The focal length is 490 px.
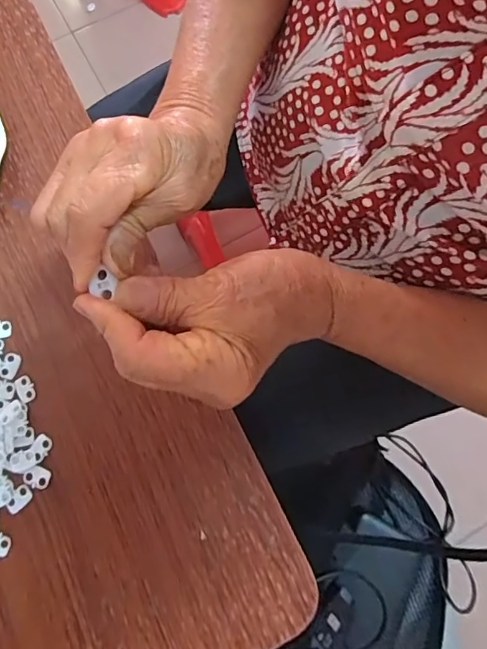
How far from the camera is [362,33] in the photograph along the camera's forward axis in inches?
8.76

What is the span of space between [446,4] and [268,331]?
0.513 feet

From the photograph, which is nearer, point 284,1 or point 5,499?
point 284,1

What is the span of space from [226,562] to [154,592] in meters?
0.053

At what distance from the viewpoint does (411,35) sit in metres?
0.204

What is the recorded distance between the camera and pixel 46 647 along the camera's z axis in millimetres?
370

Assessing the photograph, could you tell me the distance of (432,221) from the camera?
0.273m

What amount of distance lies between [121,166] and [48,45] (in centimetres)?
31.2

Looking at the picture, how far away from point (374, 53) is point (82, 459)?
0.326 metres

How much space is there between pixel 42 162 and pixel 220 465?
0.285 meters

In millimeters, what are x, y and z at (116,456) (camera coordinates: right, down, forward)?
(-95, 90, 374)

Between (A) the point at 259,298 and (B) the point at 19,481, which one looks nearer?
(A) the point at 259,298

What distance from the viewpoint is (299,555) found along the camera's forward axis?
0.396 m

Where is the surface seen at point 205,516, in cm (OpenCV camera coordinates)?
(-3.2, 12.7, 38.7)

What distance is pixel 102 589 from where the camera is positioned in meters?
0.376

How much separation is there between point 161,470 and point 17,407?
11.6cm

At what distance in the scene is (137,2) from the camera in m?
0.961

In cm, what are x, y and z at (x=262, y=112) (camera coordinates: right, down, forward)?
(1.4, -14.8, 31.9)

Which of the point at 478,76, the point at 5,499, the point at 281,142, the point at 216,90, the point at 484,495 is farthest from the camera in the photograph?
the point at 484,495

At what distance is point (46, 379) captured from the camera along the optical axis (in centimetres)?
37.4

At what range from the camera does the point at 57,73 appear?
0.405 metres

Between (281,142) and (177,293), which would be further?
(281,142)

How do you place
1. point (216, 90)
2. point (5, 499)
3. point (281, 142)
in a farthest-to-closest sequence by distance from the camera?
point (5, 499)
point (281, 142)
point (216, 90)
